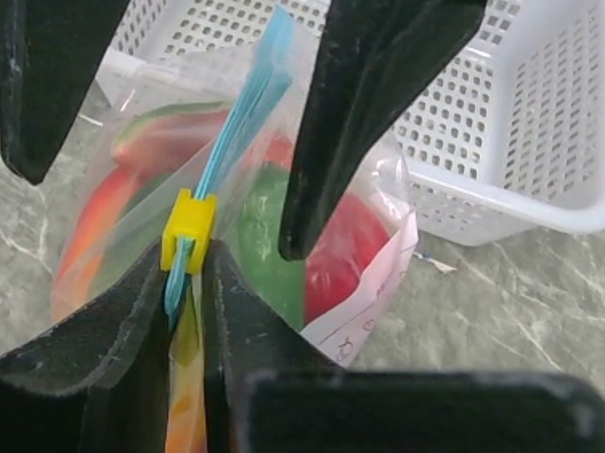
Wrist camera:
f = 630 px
Query: What's the camera's distance to the white slotted plastic basket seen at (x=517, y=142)?
(1) 32.3 inches (2) 17.9 inches (3) 58.1 inches
Result: (2)
